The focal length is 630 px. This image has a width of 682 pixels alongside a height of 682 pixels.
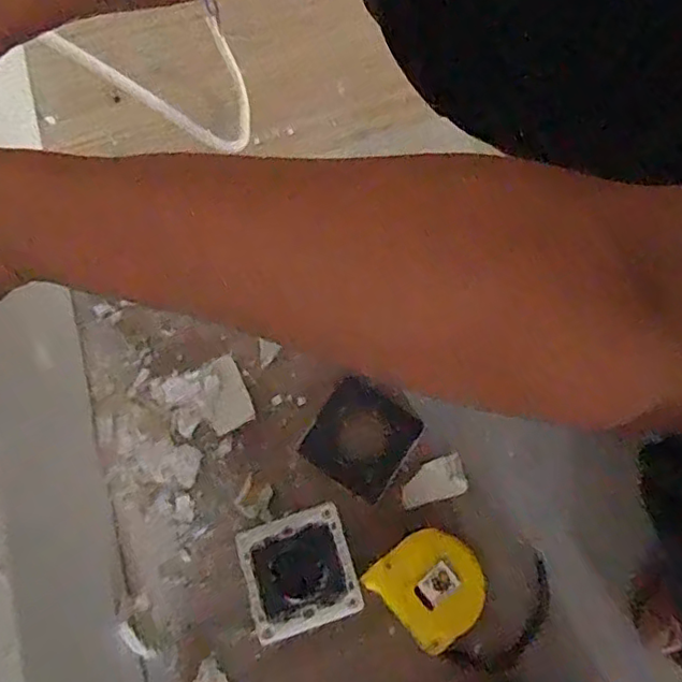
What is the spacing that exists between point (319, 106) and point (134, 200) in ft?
1.70

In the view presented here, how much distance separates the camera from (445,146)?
2.216ft

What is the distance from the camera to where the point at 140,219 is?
21.8 centimetres

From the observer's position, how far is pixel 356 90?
0.69 meters

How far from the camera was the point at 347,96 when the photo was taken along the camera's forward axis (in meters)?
0.69

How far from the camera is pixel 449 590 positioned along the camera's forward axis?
0.48 meters

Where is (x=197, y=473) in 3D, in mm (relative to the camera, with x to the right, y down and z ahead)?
(-124, 113, 555)

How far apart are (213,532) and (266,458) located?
0.242 ft

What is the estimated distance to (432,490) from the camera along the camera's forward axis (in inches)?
21.39

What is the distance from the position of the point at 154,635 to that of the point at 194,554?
6.3 centimetres

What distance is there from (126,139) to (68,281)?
1.705 ft

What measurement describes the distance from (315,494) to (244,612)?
107mm

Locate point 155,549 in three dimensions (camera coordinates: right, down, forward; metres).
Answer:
(-0.154, 0.172, 0.537)

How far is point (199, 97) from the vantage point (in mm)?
680

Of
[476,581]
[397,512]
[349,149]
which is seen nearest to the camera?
[476,581]

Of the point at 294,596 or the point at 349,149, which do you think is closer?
the point at 294,596

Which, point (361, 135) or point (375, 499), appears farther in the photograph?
point (361, 135)

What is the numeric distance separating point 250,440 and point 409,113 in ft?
1.29

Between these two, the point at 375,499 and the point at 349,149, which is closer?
the point at 375,499

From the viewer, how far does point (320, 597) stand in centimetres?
49.1

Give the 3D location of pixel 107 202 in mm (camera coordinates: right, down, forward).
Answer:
(-80, -48, 215)

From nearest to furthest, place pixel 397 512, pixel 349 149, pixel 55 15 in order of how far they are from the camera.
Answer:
pixel 55 15 → pixel 397 512 → pixel 349 149

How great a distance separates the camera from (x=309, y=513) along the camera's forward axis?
0.51 meters
